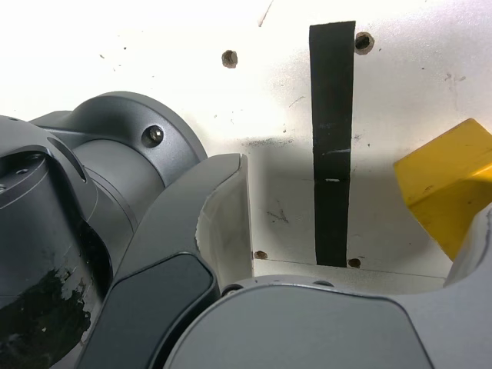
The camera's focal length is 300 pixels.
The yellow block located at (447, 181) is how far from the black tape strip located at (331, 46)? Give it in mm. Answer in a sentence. That's roughly 77 mm.
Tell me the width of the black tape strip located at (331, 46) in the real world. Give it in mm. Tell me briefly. 19 mm
